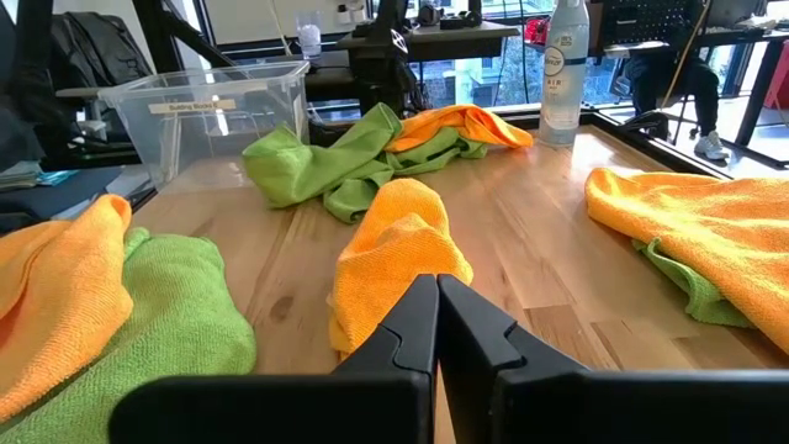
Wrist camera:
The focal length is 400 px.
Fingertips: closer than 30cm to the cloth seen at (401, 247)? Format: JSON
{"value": true}
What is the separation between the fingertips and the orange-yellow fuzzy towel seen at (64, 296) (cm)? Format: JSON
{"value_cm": 27.0}
